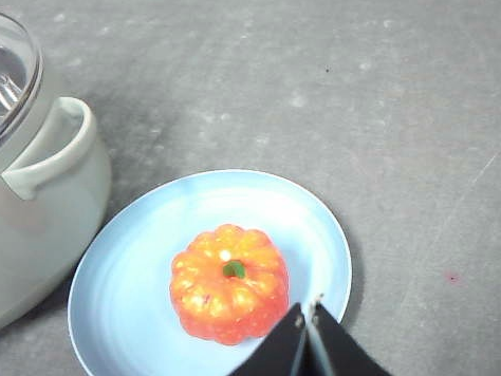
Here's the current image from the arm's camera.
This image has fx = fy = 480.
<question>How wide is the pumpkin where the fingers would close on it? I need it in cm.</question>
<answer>7.6 centimetres.</answer>
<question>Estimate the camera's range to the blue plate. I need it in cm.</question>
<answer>35.6 centimetres.</answer>
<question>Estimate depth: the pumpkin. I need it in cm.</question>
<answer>29.8 centimetres.</answer>
